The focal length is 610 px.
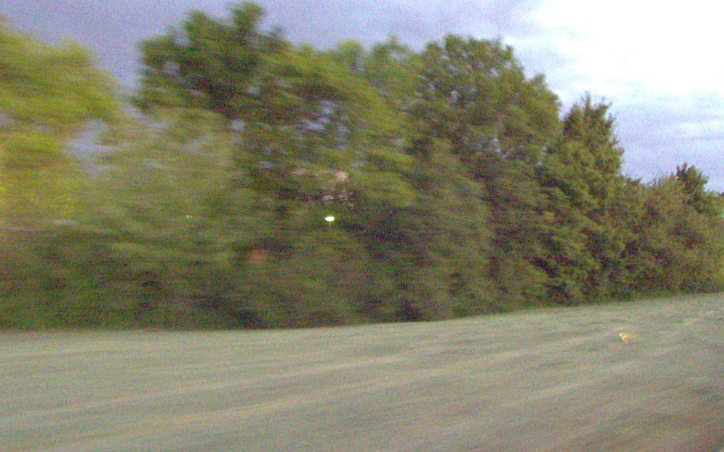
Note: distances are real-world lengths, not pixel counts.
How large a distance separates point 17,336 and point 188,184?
23.5 feet

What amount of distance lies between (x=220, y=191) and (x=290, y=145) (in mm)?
4593

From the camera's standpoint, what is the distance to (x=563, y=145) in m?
30.7

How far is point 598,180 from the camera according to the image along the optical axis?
30.0 meters

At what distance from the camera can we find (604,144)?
112 feet

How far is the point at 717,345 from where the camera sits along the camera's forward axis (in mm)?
11179

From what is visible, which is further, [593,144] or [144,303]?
[593,144]

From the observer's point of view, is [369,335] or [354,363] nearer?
[354,363]

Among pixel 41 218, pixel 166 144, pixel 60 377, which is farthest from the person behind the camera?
pixel 166 144

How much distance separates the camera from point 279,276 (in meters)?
17.9

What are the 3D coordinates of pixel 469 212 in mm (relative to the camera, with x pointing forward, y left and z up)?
(23949, -4287, 498)

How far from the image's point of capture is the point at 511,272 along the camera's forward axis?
24844 mm

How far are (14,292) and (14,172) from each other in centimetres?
581

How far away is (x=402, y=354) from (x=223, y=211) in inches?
431

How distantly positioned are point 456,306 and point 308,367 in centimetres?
1316

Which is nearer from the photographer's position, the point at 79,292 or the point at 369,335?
the point at 369,335

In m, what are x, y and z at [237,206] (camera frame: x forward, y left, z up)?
(20.32, 4.04, 0.59)

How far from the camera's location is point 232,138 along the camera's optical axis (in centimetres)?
2423

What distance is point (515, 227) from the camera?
3224 centimetres

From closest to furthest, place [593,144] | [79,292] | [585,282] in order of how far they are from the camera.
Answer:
[79,292]
[585,282]
[593,144]

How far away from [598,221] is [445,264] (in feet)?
39.3

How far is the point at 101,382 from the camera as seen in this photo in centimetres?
780

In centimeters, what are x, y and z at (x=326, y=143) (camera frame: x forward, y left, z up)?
(2254, 126, 287)
